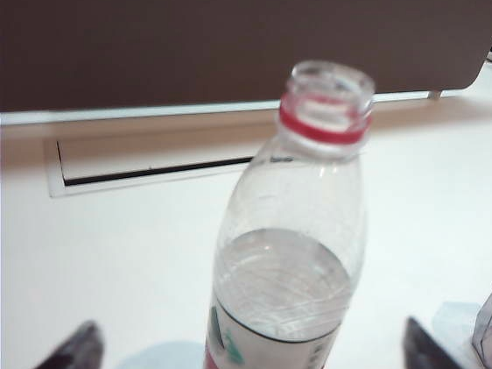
Report the distance the bottle at x=289, y=257 lies ahead of the fingertips along the gripper's heading. Give it in meters.
=> ~0.050 meters
sideways move needed to align with the bottle at x=289, y=257? Give it in meters.
=> right by 0.009 meters
